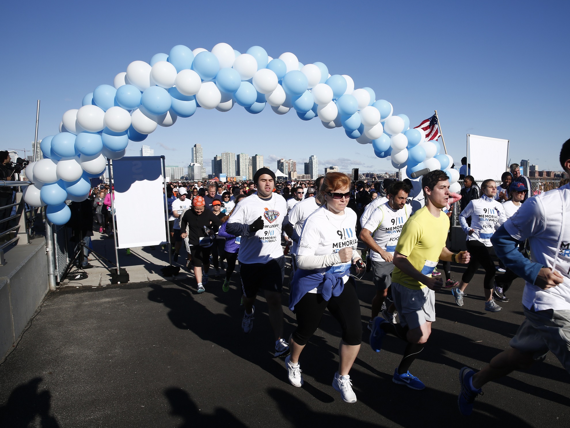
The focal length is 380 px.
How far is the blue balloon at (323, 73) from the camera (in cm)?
658.6
